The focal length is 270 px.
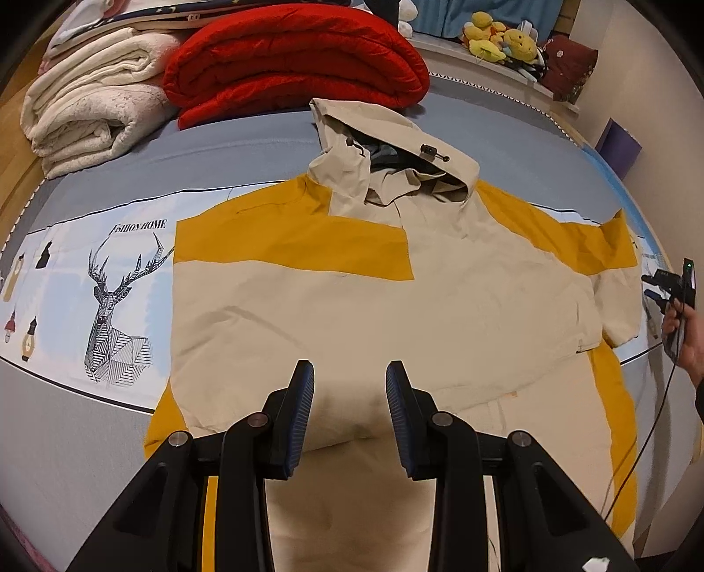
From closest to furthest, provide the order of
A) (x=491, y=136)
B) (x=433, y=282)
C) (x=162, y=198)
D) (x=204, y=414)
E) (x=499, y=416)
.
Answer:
1. (x=204, y=414)
2. (x=499, y=416)
3. (x=433, y=282)
4. (x=162, y=198)
5. (x=491, y=136)

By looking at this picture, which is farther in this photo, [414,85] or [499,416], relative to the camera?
[414,85]

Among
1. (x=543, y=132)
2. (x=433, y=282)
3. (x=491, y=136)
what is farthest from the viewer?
(x=543, y=132)

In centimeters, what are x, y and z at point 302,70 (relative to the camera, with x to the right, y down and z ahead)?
(-9.6, -45.5, 39.2)

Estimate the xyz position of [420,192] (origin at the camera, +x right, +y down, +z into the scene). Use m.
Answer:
(0.100, -0.150, 0.354)

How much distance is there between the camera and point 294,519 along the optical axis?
6.64 inches

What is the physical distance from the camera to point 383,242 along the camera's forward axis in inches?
11.33

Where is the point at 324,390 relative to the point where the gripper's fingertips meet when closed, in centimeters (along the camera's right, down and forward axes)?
(-2.1, 4.5, 9.5)

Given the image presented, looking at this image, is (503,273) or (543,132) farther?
(543,132)

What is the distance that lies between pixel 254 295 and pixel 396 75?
50.8 centimetres

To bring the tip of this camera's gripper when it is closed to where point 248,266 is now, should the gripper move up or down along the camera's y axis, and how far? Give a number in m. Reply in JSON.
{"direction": "up", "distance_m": 0.065}

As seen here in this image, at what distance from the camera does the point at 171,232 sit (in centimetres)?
31.0

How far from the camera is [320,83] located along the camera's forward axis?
1.397 feet

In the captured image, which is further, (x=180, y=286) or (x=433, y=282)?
(x=433, y=282)

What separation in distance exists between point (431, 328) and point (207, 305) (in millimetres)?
220

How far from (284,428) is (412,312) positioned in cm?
21.1

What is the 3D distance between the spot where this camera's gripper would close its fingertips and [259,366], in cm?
12.7

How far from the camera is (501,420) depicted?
0.223m

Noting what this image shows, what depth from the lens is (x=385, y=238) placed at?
0.290 metres

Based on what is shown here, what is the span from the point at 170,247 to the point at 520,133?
912 mm

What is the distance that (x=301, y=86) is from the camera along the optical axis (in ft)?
1.396

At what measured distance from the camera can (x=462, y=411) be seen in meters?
0.227

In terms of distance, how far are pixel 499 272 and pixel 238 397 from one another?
1.078ft

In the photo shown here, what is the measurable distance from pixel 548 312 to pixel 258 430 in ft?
1.197

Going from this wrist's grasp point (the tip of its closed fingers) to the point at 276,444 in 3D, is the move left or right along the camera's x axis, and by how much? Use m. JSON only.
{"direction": "left", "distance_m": 0.022}

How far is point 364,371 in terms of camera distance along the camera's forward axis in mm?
238

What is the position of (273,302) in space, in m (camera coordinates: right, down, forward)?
(-0.071, 0.004, 0.245)
